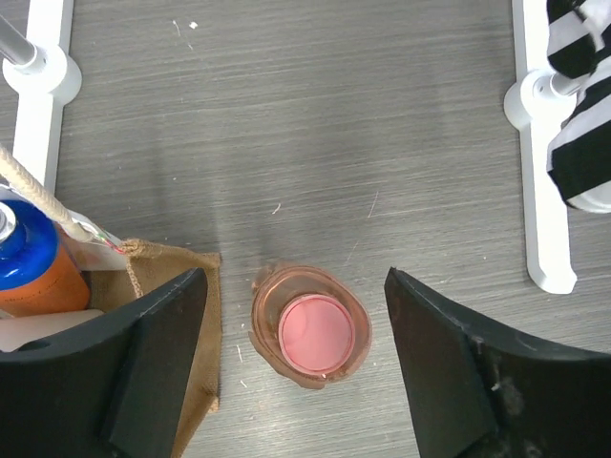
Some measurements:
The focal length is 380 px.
The blue-capped bottle located at <41, 279> — how far ahead of the fingertips along the approach axis? Use m. Answer: 0.041 m.
how far left-right is the blue-capped bottle located at <41, 279> relative to the hand
Use m. Answer: Left 0.155 m.
